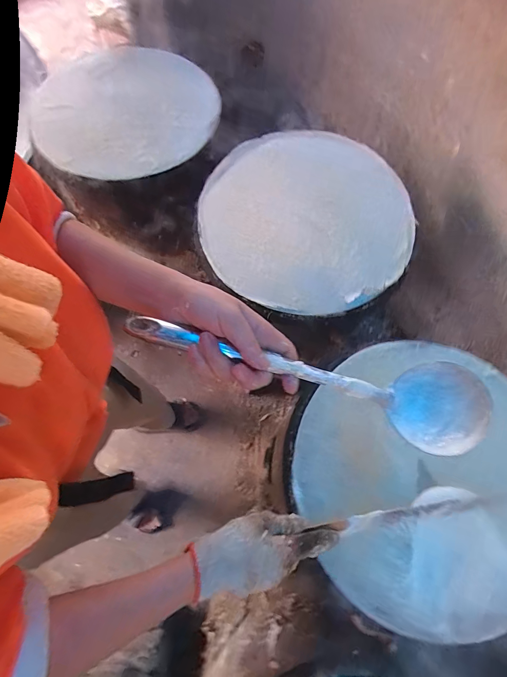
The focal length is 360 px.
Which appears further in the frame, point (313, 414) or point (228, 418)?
point (228, 418)

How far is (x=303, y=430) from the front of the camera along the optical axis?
498 millimetres

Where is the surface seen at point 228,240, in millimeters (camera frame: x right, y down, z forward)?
(-43, -169, 611)

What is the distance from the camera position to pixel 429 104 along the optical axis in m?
0.90

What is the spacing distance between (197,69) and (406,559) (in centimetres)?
98.3

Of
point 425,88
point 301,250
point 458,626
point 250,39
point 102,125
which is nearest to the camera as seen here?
point 458,626

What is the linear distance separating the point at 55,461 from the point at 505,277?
84.1 centimetres

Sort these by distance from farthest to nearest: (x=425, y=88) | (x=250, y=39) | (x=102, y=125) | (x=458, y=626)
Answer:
(x=250, y=39) > (x=425, y=88) > (x=102, y=125) > (x=458, y=626)

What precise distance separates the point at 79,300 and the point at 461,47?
0.95 meters

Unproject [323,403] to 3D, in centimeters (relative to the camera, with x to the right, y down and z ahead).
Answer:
(9.8, 9.1, 49.8)

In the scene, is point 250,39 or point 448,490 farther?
point 250,39

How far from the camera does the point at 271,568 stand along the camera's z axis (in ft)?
1.23

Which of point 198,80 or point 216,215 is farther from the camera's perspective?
point 198,80

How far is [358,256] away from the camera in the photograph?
601 mm

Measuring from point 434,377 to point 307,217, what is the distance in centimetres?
36.3

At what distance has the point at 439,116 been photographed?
87.8cm

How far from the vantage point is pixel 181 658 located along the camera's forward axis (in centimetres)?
101.0

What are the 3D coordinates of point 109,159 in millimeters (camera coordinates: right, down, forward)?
(-269, -334, 666)

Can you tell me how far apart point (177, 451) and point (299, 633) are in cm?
80.9

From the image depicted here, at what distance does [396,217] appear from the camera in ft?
2.06

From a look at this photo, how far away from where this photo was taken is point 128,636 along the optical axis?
1.097ft

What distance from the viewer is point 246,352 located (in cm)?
30.5

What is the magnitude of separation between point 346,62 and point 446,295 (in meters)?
0.73
